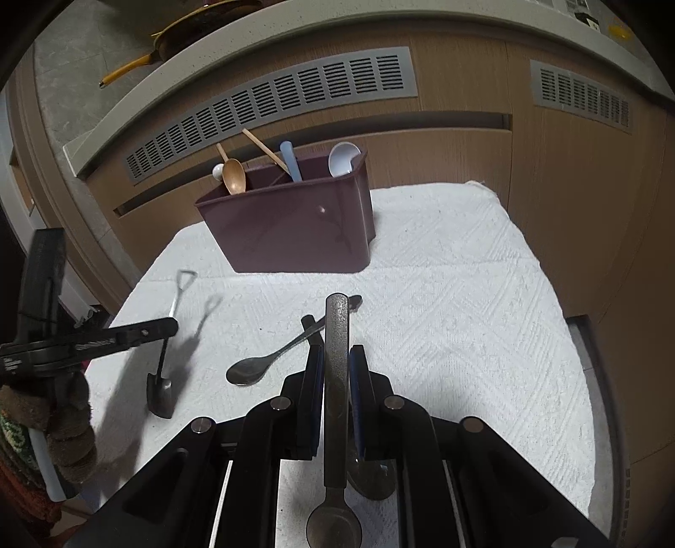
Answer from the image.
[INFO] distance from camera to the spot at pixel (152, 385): 0.182 m
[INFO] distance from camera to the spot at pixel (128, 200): 0.462 m
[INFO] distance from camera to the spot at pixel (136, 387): 0.212 m
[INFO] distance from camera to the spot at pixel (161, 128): 0.333 m
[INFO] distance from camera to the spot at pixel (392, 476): 0.125 m
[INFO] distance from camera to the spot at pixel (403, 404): 0.077 m
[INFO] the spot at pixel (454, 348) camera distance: 0.179 m
